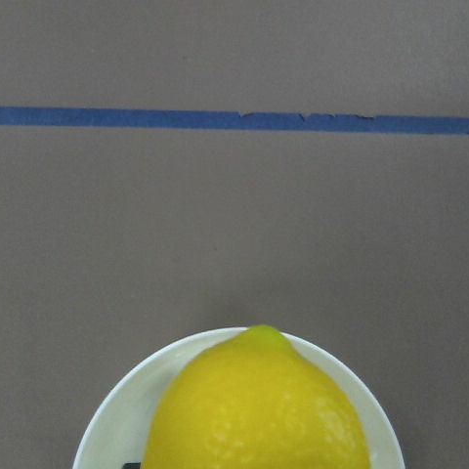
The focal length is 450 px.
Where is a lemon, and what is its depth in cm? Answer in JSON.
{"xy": [249, 405], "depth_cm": 12.5}
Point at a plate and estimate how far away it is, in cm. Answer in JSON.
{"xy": [116, 432], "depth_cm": 18.5}
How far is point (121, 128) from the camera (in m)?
0.231
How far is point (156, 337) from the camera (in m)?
0.216
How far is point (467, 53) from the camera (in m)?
0.243
